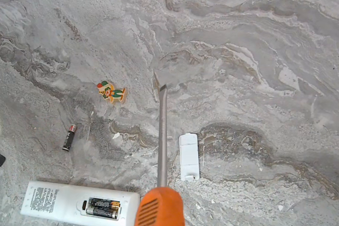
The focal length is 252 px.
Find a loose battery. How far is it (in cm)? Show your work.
Location: (68, 138)
Edges: (65, 150), (73, 124)
Apparent size = sqrt((73 - 65)**2 + (150 - 124)**2) = 27 px
Physical size ~ 4.1 cm
Distance from the camera = focal length * physical size / apparent size = 252 * 4.1 / 27 = 38.3 cm
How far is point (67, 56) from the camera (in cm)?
47.4
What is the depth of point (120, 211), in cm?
32.6
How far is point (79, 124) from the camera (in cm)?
41.6
